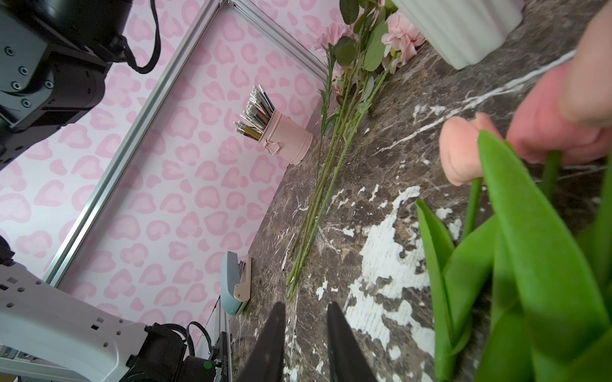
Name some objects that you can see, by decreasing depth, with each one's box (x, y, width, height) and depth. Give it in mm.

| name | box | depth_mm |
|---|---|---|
| pink bucket | [258, 109, 55, 56] | 518 |
| light blue stapler | [220, 251, 31, 64] | 458 |
| pink carnation | [315, 22, 39, 32] | 373 |
| pink carnation | [382, 11, 43, 62] | 275 |
| white ribbed vase | [394, 0, 130, 69] | 177 |
| pink tulip | [439, 112, 64, 74] | 129 |

